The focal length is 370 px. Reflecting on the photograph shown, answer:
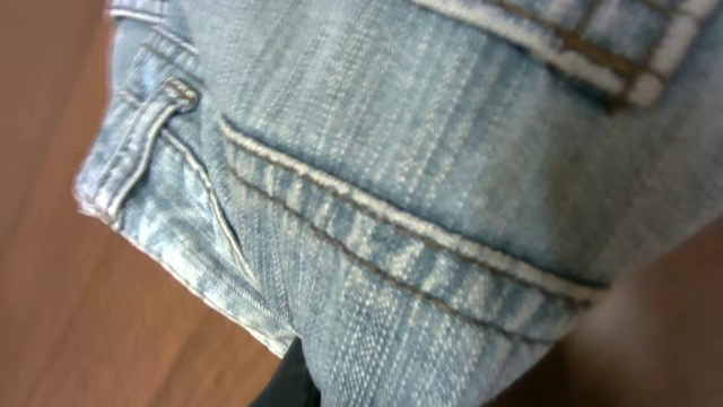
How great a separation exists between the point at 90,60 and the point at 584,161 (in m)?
0.351

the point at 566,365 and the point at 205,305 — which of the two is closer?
the point at 566,365

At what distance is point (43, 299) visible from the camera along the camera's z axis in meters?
0.296

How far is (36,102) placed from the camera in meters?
0.296

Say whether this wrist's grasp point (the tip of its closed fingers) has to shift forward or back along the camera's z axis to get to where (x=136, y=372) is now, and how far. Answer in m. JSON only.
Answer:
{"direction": "forward", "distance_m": 0.112}

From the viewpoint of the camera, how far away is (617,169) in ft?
0.259

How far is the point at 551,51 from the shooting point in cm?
7.4

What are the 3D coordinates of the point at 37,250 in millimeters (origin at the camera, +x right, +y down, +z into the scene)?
(-277, 42, 314)

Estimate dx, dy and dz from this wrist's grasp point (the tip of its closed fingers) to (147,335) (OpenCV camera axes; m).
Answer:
(-0.118, 0.040, 0.109)

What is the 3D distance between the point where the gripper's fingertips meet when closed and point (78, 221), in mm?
275

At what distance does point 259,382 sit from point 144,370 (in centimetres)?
9.4

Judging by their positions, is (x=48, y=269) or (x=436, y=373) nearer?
(x=436, y=373)

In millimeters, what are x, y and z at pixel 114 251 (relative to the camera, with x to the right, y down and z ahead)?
(-158, 32, 235)

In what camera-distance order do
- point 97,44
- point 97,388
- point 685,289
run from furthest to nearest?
point 97,44 → point 97,388 → point 685,289

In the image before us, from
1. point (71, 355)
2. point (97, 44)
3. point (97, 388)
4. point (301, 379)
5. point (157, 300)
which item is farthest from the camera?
point (97, 44)

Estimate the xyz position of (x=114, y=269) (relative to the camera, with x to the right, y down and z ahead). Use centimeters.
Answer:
(-15.6, 4.3, 23.3)

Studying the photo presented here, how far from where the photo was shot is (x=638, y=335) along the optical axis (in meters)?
0.085

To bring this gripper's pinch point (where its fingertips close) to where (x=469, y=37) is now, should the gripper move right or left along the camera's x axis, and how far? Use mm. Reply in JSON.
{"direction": "right", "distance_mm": 24}

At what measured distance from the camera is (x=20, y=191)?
0.337 m

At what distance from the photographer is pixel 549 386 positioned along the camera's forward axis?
96 mm

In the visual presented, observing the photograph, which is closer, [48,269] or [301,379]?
[301,379]

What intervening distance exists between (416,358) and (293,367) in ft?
0.072

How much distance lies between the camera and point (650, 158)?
0.256 feet

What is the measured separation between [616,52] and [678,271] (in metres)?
0.051

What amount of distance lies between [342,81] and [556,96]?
47 millimetres

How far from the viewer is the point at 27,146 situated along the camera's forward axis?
1.031 ft
